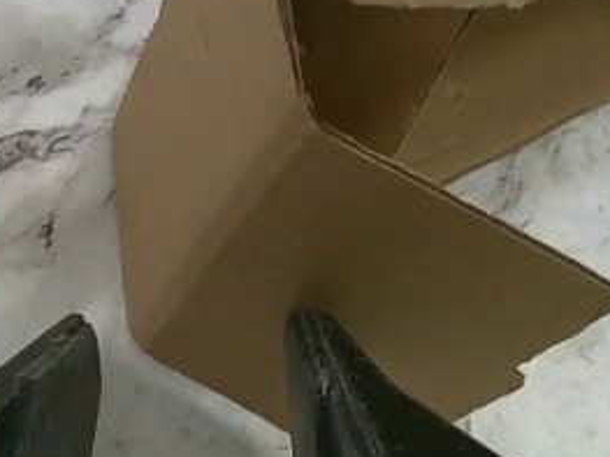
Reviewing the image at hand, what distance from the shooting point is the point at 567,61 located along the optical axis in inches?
10.79

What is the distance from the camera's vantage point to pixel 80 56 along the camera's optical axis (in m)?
0.21

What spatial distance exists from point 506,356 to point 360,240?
0.04 metres

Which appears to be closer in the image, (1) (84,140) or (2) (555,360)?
(1) (84,140)

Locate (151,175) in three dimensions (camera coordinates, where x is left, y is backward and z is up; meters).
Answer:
(0.028, -0.164, 0.010)

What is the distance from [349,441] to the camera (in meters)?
0.09

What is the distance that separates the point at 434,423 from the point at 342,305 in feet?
0.15

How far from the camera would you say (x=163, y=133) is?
0.16 m

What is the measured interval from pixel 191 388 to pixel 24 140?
65mm

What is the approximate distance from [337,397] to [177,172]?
0.06 m

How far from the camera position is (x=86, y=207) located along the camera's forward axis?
195mm

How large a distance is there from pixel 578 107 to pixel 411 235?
163 millimetres

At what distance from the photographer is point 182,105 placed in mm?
150

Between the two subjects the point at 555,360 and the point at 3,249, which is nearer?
the point at 3,249

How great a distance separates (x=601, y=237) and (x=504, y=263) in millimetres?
138

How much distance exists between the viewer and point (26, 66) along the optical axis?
0.662 feet

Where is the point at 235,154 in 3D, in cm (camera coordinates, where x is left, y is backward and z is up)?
(1.0, -12.7, 1.0)

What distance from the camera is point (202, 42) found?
14.3 cm

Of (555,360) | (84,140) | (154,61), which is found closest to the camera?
(154,61)

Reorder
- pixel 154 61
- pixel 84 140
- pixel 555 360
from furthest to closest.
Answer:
pixel 555 360
pixel 84 140
pixel 154 61

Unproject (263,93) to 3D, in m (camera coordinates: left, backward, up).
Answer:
(0.006, -0.118, 0.018)

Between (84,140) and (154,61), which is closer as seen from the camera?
(154,61)

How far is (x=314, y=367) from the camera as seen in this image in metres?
0.12
